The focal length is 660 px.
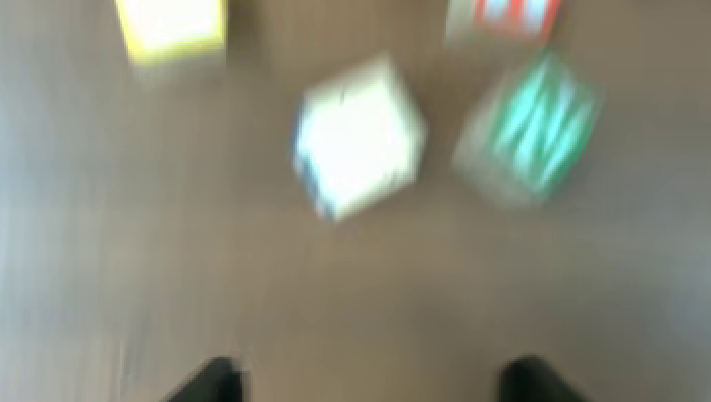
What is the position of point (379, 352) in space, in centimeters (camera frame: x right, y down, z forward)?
(0.9, 5.3, 23.7)

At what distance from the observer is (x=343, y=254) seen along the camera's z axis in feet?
0.777

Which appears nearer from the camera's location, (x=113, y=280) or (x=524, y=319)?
(x=113, y=280)

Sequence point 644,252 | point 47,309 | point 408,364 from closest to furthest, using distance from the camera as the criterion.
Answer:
point 47,309 → point 408,364 → point 644,252

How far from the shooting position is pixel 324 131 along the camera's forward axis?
0.209 meters

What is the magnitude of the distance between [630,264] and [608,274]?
0.011m

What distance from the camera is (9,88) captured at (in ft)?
0.724

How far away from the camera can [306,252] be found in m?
0.235

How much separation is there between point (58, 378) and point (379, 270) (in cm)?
11.0

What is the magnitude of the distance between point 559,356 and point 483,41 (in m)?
0.120

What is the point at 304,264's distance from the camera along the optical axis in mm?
234

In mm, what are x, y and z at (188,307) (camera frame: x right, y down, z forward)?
(-55, 35, 226)

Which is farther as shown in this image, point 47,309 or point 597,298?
point 597,298

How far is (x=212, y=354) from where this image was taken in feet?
0.744

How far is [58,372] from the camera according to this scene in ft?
0.714

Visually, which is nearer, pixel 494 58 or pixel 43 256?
pixel 43 256

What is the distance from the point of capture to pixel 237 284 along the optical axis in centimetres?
23.0

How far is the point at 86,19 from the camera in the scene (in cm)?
22.6

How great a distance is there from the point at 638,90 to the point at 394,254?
12.3cm

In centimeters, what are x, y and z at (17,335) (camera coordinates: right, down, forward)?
(-10.7, 4.2, 21.6)

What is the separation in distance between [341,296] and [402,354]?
0.098ft

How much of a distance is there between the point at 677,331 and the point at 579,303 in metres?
0.044

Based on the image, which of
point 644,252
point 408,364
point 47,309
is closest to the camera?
point 47,309
